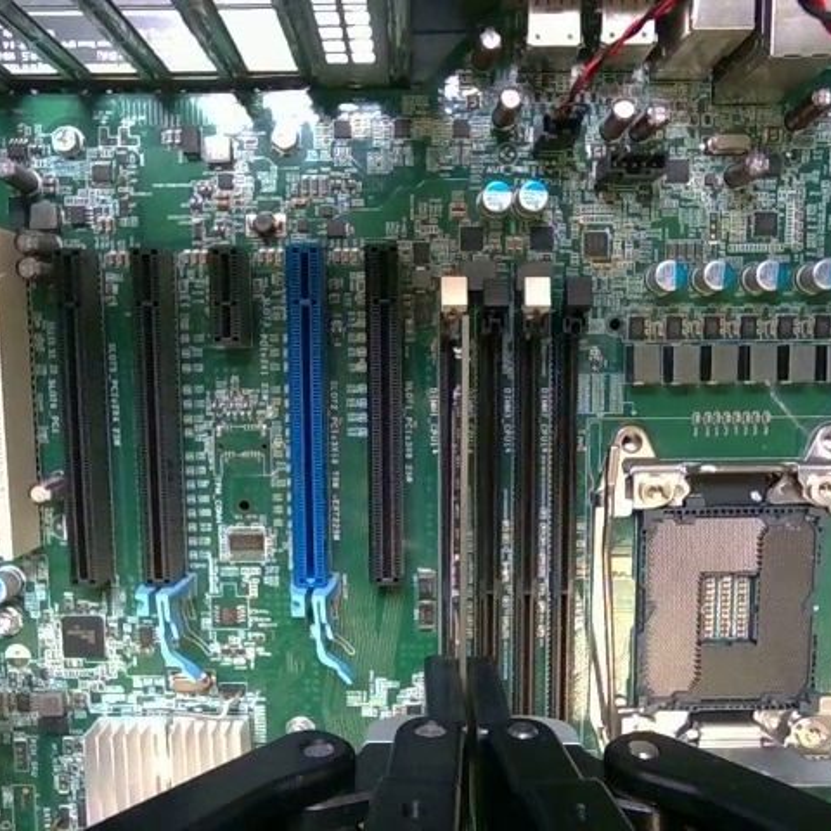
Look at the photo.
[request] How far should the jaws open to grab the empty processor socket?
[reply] 4.9 centimeters.
